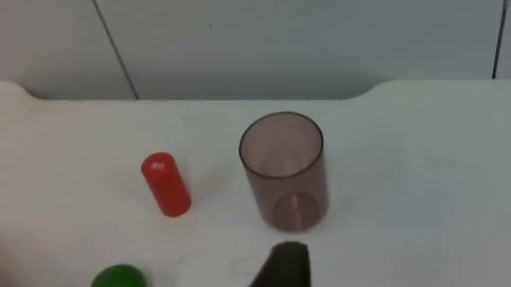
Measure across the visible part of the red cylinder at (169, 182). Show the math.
Physical size ≈ 2.8 cm
Edge pixels: (151, 192), (180, 177)
Size in the image = √((180 - 151)² + (192 - 177)²) = 33 px
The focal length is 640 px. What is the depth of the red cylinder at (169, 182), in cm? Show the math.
Depth = focal length · physical size / size in the image = 640 · 2.8 / 33 = 54.3 cm
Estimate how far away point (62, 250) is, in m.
0.59
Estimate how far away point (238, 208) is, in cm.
61.0
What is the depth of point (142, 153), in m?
0.67
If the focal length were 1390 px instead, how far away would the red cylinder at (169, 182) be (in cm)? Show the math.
Depth = focal length · physical size / size in the image = 1390 · 2.8 / 33 = 117.9 cm
